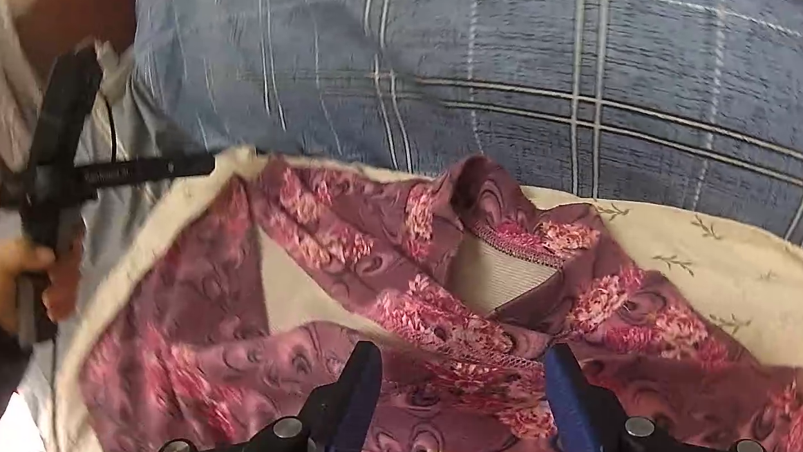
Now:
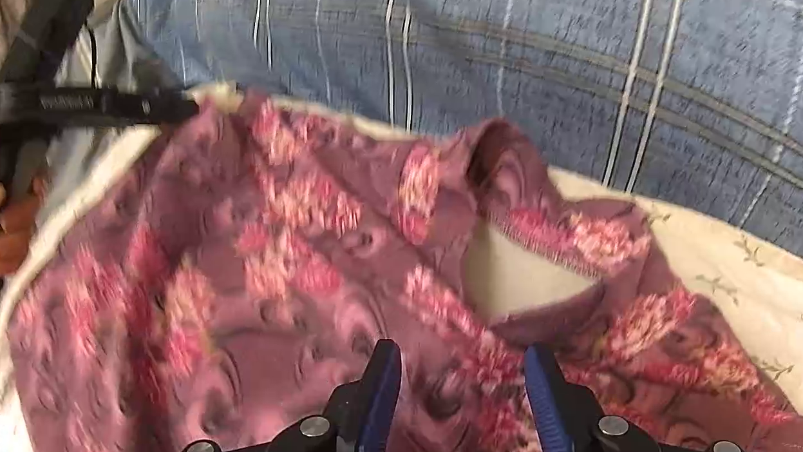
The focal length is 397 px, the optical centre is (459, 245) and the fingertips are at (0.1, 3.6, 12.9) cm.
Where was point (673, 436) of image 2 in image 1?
[631, 389]
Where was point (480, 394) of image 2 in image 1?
[474, 369]
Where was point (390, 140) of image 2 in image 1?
[395, 182]
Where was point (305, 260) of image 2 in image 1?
[329, 290]
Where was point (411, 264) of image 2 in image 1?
[411, 276]
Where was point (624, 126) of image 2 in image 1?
[578, 142]
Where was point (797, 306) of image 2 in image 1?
[757, 268]
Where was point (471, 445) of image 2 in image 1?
[467, 405]
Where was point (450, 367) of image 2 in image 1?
[448, 353]
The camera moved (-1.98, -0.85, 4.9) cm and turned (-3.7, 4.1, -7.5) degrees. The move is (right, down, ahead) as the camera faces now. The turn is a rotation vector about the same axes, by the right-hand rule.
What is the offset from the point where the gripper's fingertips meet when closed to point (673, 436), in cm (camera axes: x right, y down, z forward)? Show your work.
In image 1: (631, 389)
Lens distortion: too large to triangulate
Depth by eye ~ 11.5 cm
Right of the camera ~ 7.7 cm
Down from the camera ~ 6.8 cm
From the fingertips = (right, down, depth) - fingertips = (7.7, 6.8, 11.5) - (0.1, 3.6, 12.9) = (7.6, 3.2, -1.4) cm
Between the fingers? no
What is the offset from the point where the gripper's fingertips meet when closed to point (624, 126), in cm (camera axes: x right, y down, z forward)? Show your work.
In image 1: (578, 142)
Lens distortion: too large to triangulate
Depth by eye ~ 19.0 cm
Right of the camera ~ 8.8 cm
Down from the camera ~ -6.3 cm
From the fingertips = (right, down, depth) - fingertips = (8.8, -6.3, 19.0) - (0.1, 3.6, 12.9) = (8.7, -9.9, 6.1) cm
Between the fingers? no
